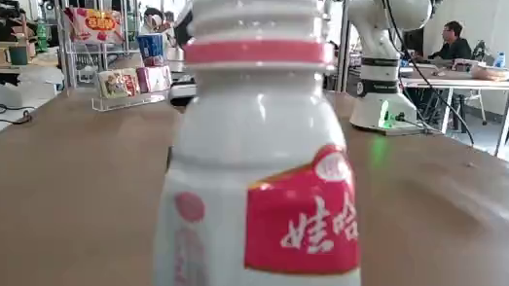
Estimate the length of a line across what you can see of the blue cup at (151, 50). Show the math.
Physical size ≈ 10.5 cm
Edge pixels: (149, 34), (153, 65)
Size in the image = √((153 − 149)² + (65 − 34)²) = 31 px
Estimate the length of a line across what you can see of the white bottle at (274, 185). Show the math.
Physical size ≈ 4.6 cm
Edge pixels: (164, 185), (352, 185)
Size in the image = 352 − 164 = 188 px
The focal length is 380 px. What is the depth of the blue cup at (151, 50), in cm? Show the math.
Distance = focal length × physical size ÷ size in the image = 380 × 10.5 ÷ 31 = 128.7 cm
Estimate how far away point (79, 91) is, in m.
1.45
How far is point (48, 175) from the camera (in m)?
0.67
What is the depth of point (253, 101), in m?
0.09
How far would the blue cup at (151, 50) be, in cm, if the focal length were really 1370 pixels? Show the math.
Distance = focal length × physical size ÷ size in the image = 1370 × 10.5 ÷ 31 = 464.0 cm
